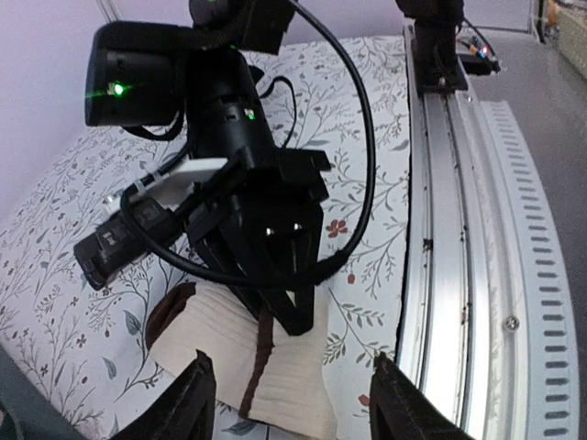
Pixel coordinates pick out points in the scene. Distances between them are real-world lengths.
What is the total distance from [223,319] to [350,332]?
9.1cm

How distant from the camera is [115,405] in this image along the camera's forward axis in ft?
0.618

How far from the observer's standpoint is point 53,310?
26.9 centimetres

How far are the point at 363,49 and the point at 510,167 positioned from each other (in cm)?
36.6

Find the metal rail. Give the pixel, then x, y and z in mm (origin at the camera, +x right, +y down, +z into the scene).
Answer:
(477, 229), at (145, 11, 215)

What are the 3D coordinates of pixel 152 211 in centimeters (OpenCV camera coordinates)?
(-6.7, -0.2, 14.2)

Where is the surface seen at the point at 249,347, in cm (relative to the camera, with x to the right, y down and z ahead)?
(-2.9, 9.1, 20.1)

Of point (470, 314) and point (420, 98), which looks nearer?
point (470, 314)

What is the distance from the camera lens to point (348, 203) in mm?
268

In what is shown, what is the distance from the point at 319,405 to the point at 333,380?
1.36 inches

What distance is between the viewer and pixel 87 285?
28.1cm

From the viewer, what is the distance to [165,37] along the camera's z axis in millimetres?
160

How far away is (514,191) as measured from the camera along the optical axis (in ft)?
0.738

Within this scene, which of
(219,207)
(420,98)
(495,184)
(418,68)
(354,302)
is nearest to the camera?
(219,207)

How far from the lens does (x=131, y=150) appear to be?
0.456m

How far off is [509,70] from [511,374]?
0.429 meters

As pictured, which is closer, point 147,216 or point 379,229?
point 147,216

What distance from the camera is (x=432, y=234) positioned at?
0.226 m
